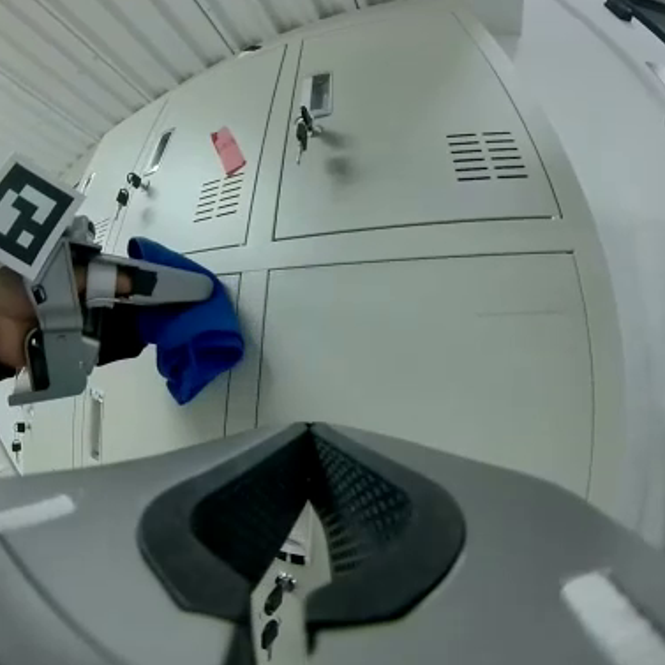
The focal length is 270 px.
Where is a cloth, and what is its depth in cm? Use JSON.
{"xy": [196, 341], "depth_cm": 20.0}
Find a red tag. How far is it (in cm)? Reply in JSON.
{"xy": [224, 143], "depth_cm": 33.0}
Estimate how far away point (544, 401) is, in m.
0.141
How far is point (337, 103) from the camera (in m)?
0.282
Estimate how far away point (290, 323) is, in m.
0.224
